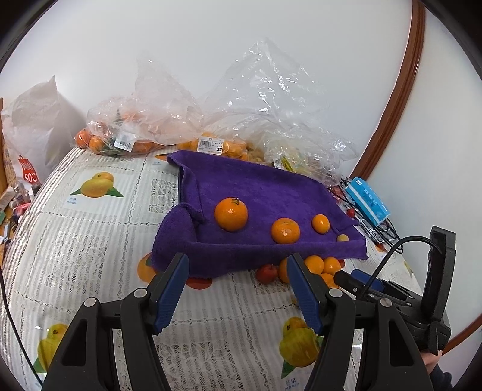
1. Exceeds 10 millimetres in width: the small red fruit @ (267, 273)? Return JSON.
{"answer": true}
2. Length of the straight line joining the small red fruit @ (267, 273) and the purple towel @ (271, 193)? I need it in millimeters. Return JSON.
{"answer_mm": 200}
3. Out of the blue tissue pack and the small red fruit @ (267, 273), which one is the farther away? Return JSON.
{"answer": "blue tissue pack"}
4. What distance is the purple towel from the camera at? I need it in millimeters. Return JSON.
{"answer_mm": 368}
